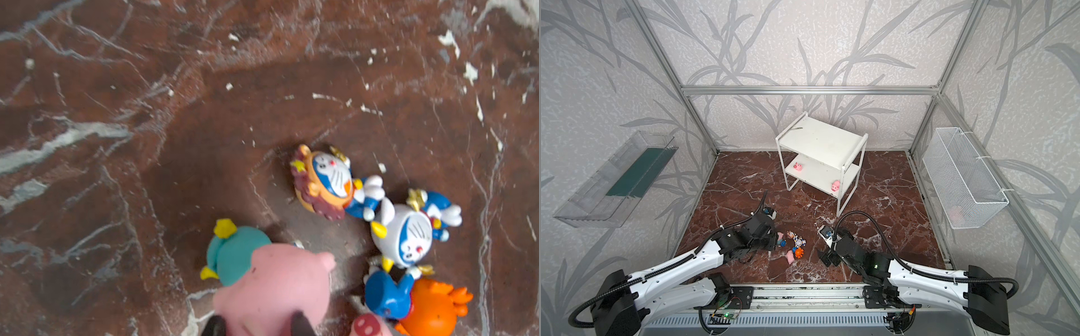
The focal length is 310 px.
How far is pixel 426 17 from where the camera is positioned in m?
0.195

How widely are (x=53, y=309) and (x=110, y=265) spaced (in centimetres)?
3.1

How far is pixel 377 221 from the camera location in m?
0.163

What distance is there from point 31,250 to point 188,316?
8.1 centimetres

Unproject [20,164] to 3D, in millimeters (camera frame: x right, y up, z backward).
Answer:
(-120, 2, -148)

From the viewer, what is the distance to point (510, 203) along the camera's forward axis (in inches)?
7.97

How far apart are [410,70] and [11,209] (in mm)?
225

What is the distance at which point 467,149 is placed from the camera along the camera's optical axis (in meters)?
0.198

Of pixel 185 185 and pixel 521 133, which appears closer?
pixel 185 185

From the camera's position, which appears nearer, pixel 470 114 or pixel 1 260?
pixel 1 260

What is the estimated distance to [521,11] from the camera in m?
0.209

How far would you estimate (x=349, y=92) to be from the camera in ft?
0.600

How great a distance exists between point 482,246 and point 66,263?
0.232 meters

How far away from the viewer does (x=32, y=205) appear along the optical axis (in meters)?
0.149

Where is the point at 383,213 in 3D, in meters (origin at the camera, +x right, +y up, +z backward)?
(0.056, -0.021, -0.161)

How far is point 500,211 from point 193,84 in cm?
19.8

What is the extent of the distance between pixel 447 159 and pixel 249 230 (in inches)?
5.08

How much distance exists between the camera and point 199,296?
16.3cm

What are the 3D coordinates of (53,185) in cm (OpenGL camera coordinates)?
(-10.6, -0.8, -15.0)

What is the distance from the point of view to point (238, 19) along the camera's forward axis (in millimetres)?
171

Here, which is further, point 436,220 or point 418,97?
point 418,97
